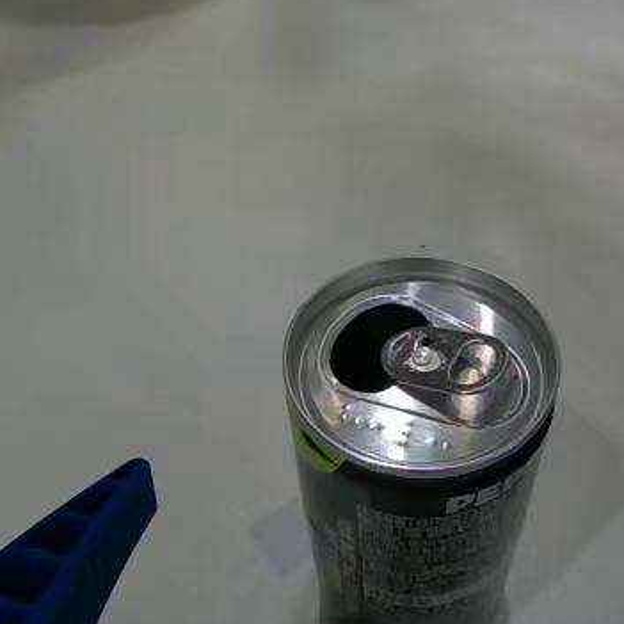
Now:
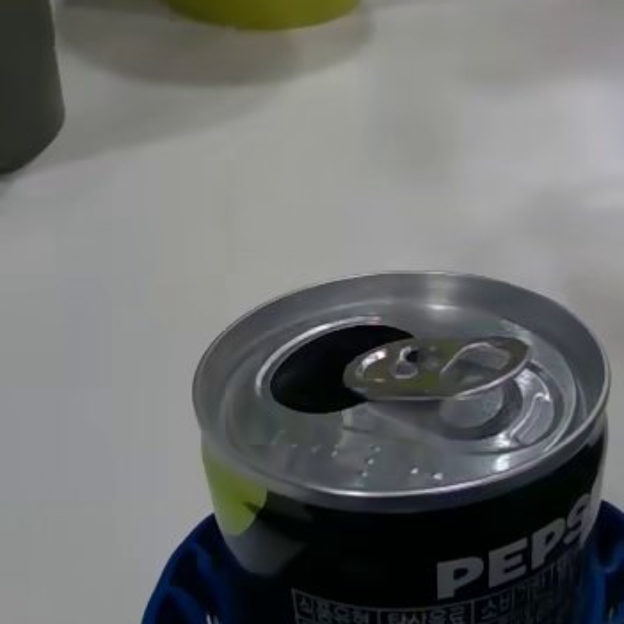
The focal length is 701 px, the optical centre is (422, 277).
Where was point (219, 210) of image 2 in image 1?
[122, 128]
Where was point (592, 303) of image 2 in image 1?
[472, 163]
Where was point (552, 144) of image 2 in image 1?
[436, 39]
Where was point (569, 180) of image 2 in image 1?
[452, 66]
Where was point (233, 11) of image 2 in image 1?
out of view
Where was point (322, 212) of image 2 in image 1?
[219, 119]
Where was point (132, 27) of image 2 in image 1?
out of view
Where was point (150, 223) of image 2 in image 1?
[56, 146]
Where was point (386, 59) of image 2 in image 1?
out of view
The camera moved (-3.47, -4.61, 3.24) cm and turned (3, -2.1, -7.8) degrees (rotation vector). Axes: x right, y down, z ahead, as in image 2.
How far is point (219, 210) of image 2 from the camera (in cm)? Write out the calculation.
Same point in image 1: (122, 128)
Lens distortion: small
With the camera's turn undone = (122, 128) rotated by (-3, 2.1, 7.8) degrees = (175, 131)
Disparity in y = 131 - 210 = -79 px
Pixels from centre = 131 - 277 = -146 px
Depth = (focal length * move down - pixels from centre * move ahead) / disparity = (701 * (-4.61) - (-146) * 3.24) / (-79) = (-3231.61 - (-473.04)) / (-79) = -2758.57 / (-79) = 34.9 cm
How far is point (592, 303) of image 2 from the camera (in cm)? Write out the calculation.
Same point in image 1: (472, 163)
Lens distortion: small
With the camera's turn undone = (472, 163) rotated by (-3, 2.1, 7.8) degrees = (510, 209)
Disparity in y = 209 - 303 = -94 px
Pixels from centre = 209 - 277 = -68 px
Depth = (focal length * move down - pixels from centre * move ahead) / disparity = (701 * (-4.61) - (-68) * 3.24) / (-94) = (-3231.61 - (-220.32)) / (-94) = -3011.29 / (-94) = 32.0 cm
